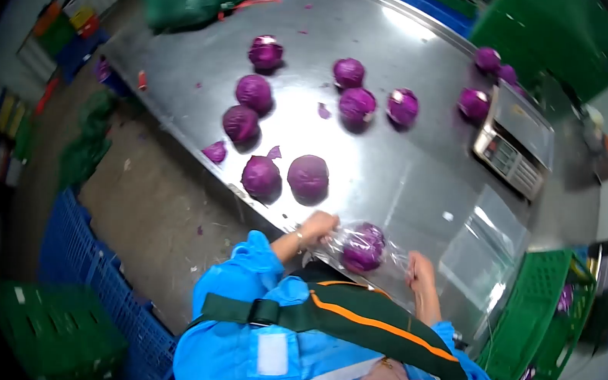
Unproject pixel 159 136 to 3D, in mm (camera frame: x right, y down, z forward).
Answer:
(-1256, -430, 1714)

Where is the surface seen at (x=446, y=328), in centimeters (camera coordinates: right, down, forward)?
(26.5, 27.9, 33.6)

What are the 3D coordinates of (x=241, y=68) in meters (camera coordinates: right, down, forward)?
(-0.242, -0.442, 0.771)

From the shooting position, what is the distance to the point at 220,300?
0.24 meters

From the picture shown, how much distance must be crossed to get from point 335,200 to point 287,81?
430 mm

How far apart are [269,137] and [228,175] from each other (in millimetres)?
180

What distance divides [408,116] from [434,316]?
0.53 m

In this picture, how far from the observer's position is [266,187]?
582 millimetres

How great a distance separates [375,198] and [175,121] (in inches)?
28.13

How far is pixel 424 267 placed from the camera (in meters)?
0.47

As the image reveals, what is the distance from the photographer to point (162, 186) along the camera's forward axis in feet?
5.21

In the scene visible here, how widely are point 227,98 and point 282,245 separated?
55.1cm

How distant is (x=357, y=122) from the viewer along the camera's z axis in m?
0.68

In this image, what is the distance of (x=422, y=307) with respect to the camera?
0.41m

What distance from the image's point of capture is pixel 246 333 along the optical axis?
19.1 centimetres

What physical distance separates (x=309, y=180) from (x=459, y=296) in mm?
575

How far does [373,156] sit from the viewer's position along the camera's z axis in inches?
26.79

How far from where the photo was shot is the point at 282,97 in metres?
0.73

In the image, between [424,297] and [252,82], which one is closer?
[424,297]
